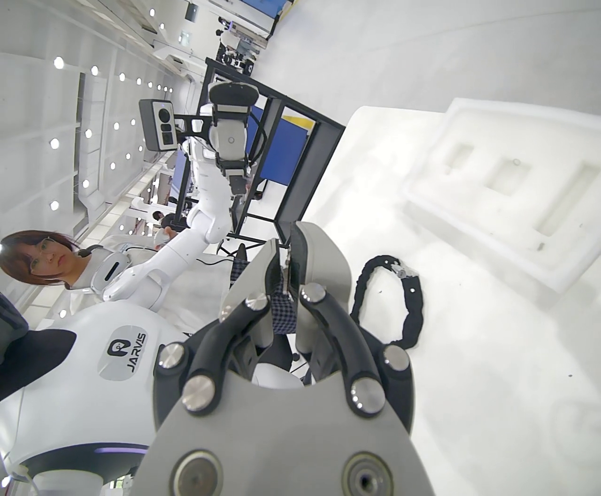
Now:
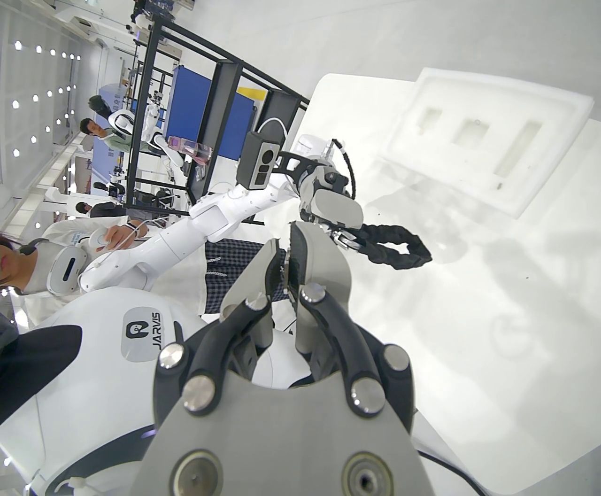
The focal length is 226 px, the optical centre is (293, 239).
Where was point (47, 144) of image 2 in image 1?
[139, 161]
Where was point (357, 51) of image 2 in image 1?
[411, 80]
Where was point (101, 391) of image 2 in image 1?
[70, 398]
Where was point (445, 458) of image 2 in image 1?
out of view
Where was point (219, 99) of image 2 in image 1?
[267, 127]
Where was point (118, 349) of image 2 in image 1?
[96, 363]
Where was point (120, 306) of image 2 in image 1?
[114, 321]
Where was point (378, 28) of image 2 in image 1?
[434, 56]
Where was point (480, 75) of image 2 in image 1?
[521, 105]
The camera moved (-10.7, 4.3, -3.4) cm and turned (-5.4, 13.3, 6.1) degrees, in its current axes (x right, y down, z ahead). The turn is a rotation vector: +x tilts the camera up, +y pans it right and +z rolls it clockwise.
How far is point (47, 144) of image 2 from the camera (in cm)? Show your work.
Match in image 1: (139, 161)
Lens distortion: too large to triangulate
Estimated depth ~ 435.0 cm
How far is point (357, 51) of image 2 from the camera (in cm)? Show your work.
Match in image 1: (411, 80)
Lens distortion: too large to triangulate
Estimated depth ~ 136.4 cm
